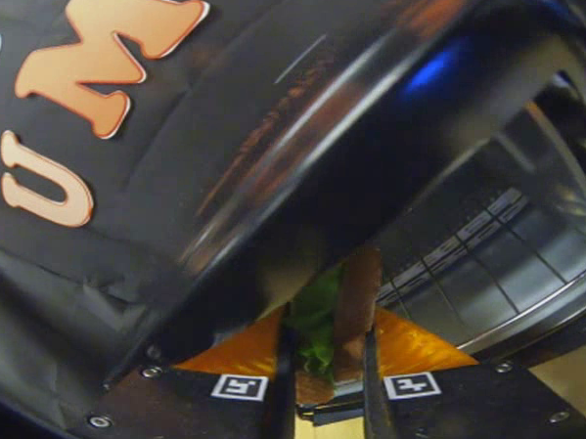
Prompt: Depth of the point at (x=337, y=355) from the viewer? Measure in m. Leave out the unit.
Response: 0.106

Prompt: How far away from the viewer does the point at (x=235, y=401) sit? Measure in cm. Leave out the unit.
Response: 6.7

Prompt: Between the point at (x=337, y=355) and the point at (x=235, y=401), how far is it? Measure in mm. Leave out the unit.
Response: 50

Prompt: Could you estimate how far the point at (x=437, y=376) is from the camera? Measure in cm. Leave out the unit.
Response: 7.0

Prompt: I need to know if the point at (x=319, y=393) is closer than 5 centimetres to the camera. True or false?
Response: False.

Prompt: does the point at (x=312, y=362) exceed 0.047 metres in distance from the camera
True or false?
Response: True.

